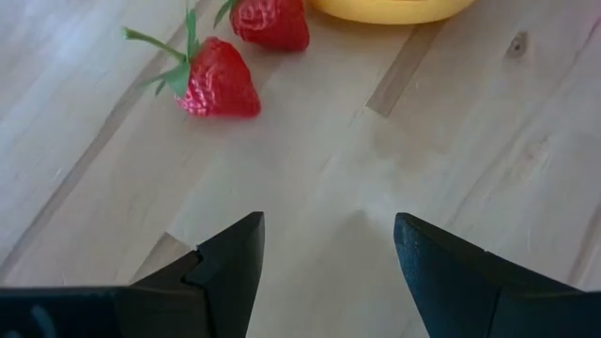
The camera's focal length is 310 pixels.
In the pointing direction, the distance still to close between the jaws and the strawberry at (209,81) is 1.9 cm.
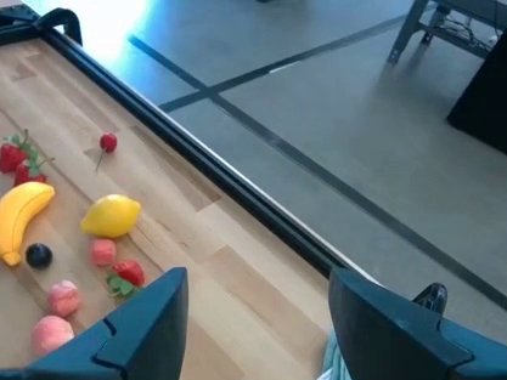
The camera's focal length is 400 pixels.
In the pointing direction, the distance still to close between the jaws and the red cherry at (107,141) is 39.6 cm.
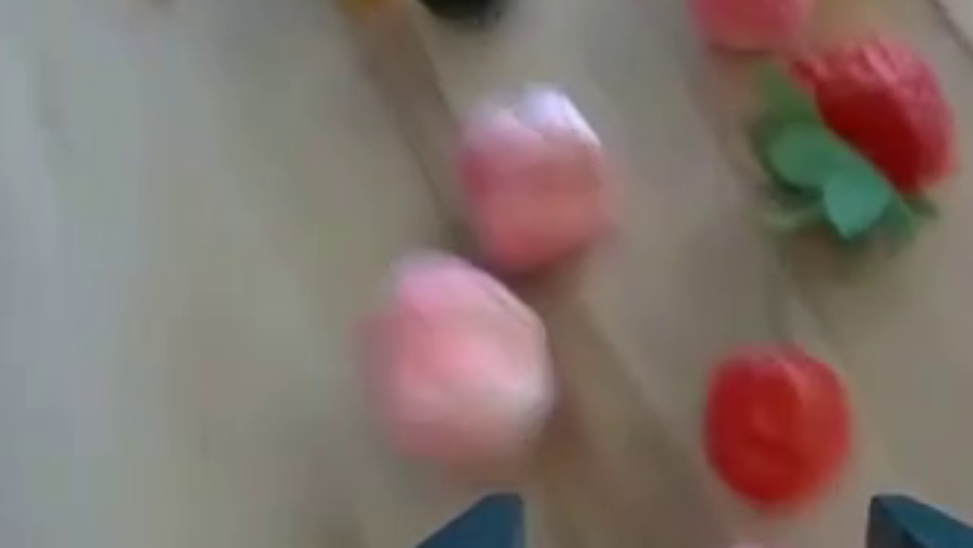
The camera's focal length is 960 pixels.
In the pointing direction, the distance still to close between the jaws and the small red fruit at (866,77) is 6.6 cm.
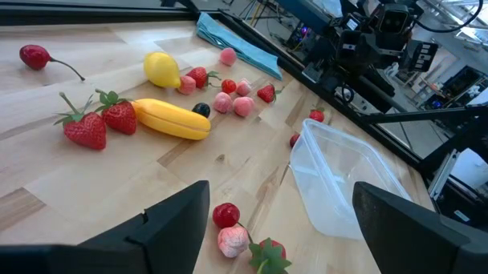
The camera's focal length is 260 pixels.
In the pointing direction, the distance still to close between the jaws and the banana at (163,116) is 22.6 cm.
